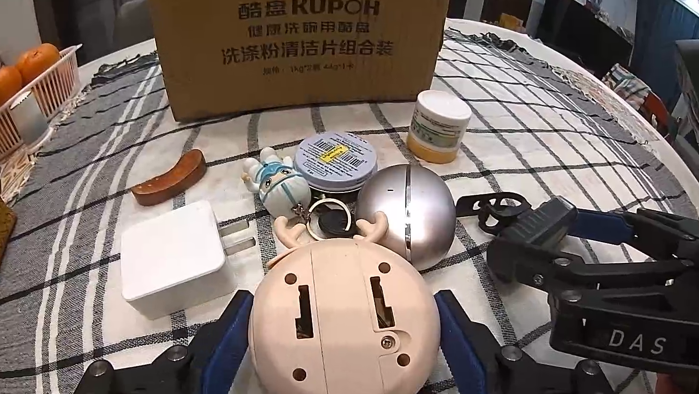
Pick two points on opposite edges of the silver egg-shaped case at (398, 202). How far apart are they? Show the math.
Actual size ~ 5.2 cm
Opposite edges: (365, 182), (454, 238)
Apparent size = sqrt((454 - 365)**2 + (238 - 182)**2) = 105 px
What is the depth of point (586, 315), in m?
0.063
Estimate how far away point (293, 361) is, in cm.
8.4
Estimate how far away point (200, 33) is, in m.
0.157
